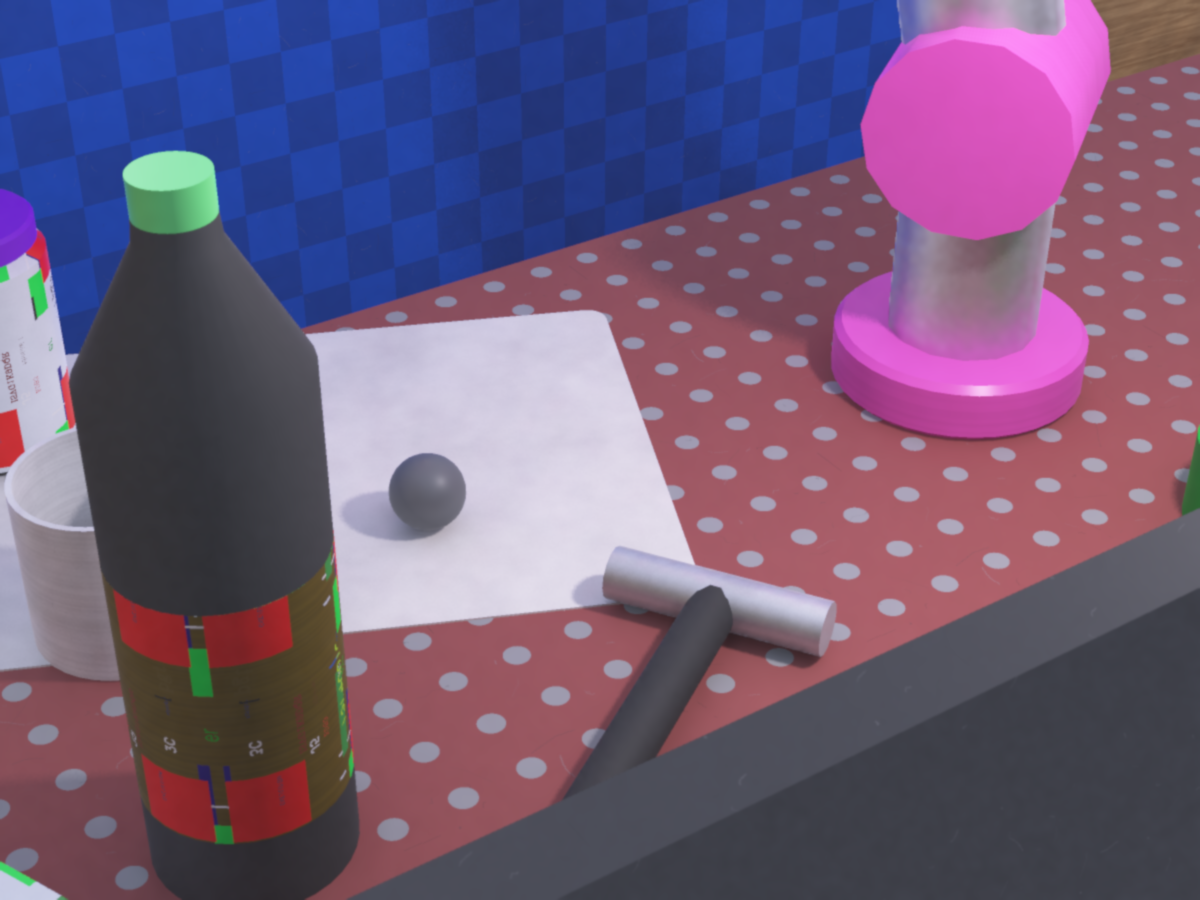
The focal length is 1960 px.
Query: What distance is the bottle near (x=217, y=553) from the camera at in millimetres?
Result: 694
Query: How far off is the bottle near (x=217, y=553) from the point at (x=176, y=778) in millimetres?
Result: 115
Query: Please give distance of the point at (x=157, y=824) from the hammer near (x=690, y=645). Measure in millimetres.
Result: 253
Query: Distance of the point at (x=176, y=778) from the lens in millimetres?
Result: 759
Query: Let me know the depth of the hammer near (x=690, y=645). Measure in millimetres.
Result: 897
Query: farther from camera: the point at (x=157, y=824) or the ball near (x=427, y=491)?
Result: ball near (x=427, y=491)
Query: Of the point at (x=442, y=119) and the point at (x=765, y=633), which sits deeper in the scene?
Result: point at (x=442, y=119)
Query: From where this photo was taken, how far away is the point at (x=219, y=361) in millimetres?
Result: 666
